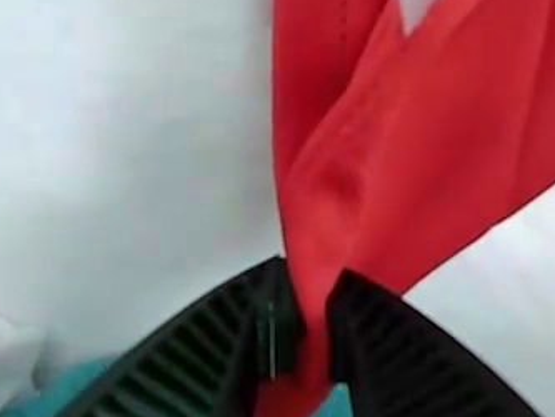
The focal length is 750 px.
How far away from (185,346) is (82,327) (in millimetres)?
71

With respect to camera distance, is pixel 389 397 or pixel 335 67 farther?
pixel 335 67

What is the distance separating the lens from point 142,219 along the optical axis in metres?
0.162

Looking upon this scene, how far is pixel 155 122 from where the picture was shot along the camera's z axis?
152mm

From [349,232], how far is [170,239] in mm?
45

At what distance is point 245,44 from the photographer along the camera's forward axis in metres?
0.144

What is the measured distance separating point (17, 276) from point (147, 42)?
0.060 m

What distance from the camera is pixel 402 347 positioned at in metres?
0.108

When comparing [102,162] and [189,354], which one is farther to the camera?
[102,162]

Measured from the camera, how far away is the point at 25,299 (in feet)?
0.562

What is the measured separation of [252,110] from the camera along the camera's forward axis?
0.150m

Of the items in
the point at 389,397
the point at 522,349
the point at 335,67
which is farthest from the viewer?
the point at 522,349

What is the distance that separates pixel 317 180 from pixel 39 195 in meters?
0.062

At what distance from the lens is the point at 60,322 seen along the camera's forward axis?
17.4cm

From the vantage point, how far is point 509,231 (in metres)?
0.163

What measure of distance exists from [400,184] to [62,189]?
2.73 inches

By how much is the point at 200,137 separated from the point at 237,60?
0.018 m

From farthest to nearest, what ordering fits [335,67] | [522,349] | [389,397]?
[522,349], [335,67], [389,397]

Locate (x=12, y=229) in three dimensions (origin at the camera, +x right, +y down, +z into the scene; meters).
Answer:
(-0.055, 0.004, 0.163)

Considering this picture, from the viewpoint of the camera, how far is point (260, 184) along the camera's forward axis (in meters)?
0.158

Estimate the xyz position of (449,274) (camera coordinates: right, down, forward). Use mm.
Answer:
(39, 15, 168)

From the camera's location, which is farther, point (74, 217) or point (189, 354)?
point (74, 217)

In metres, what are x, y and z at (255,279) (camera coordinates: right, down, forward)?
(-0.004, 0.012, 0.130)
